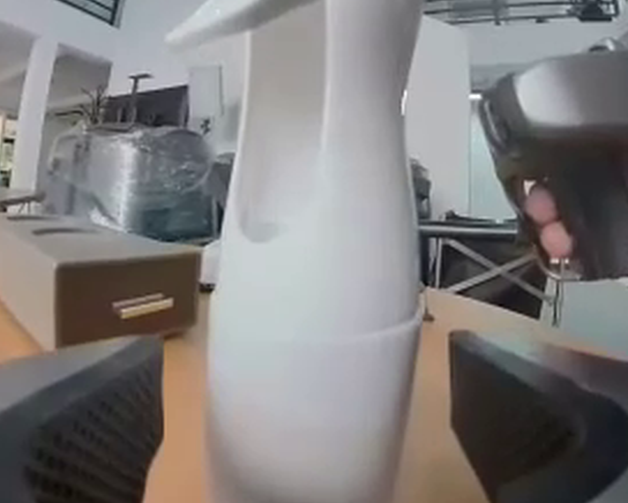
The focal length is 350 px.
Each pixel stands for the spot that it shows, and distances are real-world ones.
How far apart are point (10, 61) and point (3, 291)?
6414mm

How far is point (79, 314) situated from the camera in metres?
0.232

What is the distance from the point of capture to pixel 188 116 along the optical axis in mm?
2874

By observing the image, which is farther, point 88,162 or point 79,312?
point 88,162

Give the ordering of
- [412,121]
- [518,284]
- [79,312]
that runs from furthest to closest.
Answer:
[412,121], [518,284], [79,312]

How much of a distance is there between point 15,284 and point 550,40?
4.732 meters

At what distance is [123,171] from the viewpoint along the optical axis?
3.952 feet

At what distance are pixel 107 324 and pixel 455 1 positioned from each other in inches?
205.48

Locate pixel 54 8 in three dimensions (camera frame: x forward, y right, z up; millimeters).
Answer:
(3002, -3305, 2830)

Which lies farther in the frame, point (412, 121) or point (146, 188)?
point (412, 121)

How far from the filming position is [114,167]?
1.210 meters

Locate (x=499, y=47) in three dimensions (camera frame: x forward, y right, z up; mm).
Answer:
(3292, 2218, 2285)

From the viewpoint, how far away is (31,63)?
3.096 metres

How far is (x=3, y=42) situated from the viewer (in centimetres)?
313.5

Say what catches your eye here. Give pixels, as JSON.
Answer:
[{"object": "bottle", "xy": [312, 275]}]

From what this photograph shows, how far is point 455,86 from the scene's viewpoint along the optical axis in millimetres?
2249

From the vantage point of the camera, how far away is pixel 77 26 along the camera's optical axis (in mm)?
3358

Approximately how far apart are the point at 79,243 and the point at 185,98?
3129 mm
